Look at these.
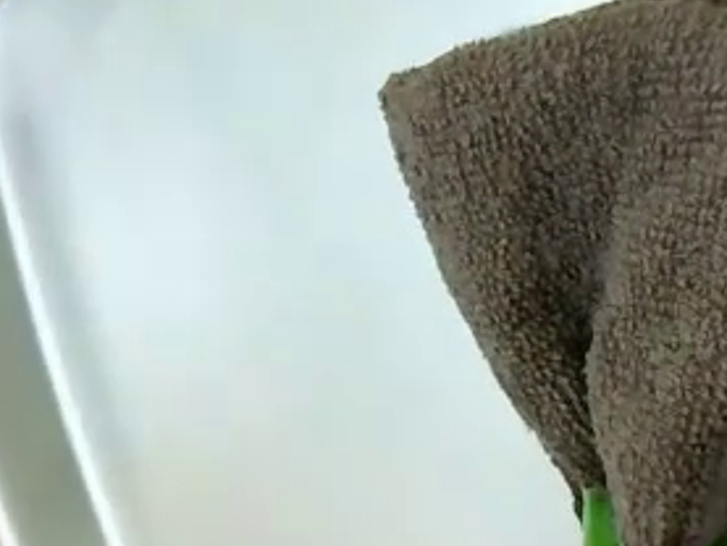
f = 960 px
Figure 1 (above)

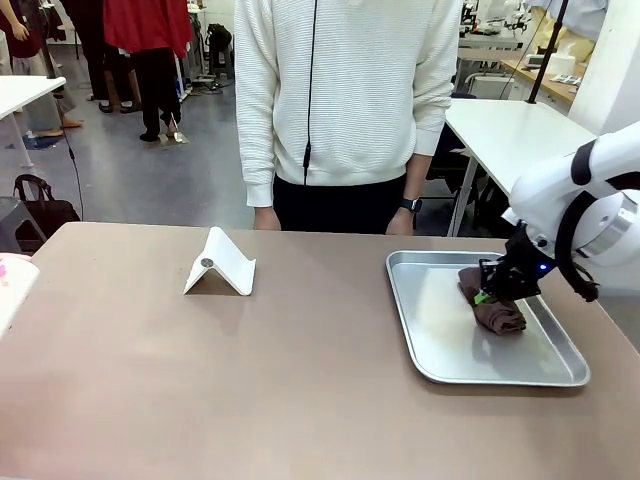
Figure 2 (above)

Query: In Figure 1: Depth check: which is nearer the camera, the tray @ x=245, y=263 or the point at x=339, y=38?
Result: the point at x=339, y=38
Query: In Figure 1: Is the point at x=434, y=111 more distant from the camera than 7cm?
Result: yes
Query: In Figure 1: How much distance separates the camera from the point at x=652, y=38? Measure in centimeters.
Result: approx. 11.5cm
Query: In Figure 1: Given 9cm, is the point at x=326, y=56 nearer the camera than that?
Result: no
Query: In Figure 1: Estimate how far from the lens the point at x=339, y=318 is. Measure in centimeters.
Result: approx. 19.0cm
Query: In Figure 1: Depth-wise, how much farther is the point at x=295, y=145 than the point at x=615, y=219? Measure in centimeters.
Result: approx. 6.5cm
